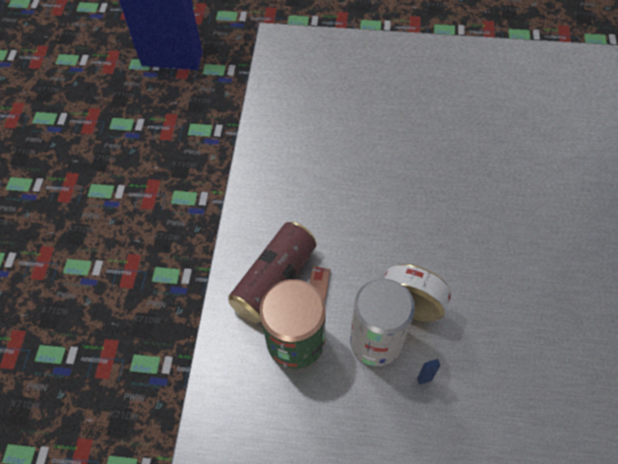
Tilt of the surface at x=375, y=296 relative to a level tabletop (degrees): 0°
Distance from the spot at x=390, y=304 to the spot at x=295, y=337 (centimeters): 10.9 centimetres
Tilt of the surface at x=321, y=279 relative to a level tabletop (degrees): 0°
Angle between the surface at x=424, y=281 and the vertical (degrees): 81°
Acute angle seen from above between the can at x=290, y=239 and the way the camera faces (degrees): 35°
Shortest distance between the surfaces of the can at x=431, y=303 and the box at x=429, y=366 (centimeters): 6.0 centimetres
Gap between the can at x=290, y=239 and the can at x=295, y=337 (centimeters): 0.8 centimetres
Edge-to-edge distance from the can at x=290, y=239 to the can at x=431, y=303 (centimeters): 10.0 centimetres
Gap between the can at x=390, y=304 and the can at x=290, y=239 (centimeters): 9.7 centimetres
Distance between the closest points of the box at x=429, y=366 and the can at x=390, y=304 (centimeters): 3.4 centimetres
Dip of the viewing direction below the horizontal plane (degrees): 61°
